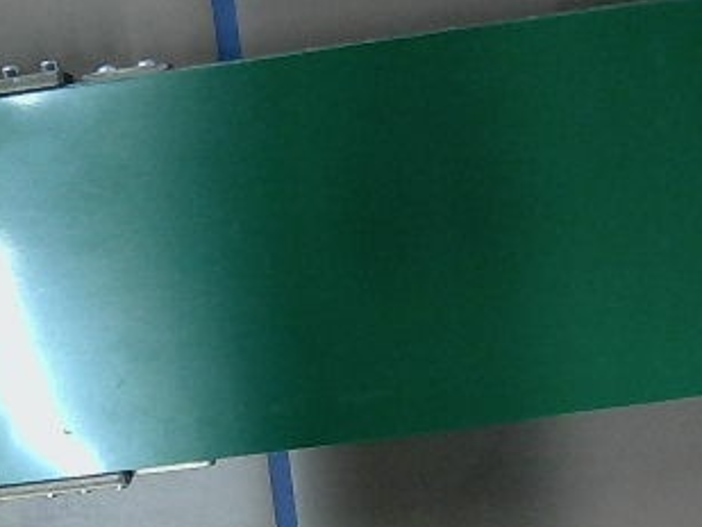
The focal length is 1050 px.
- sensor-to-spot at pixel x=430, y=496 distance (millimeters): 488
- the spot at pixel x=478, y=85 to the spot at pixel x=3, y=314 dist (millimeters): 197
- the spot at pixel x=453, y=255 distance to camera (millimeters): 400
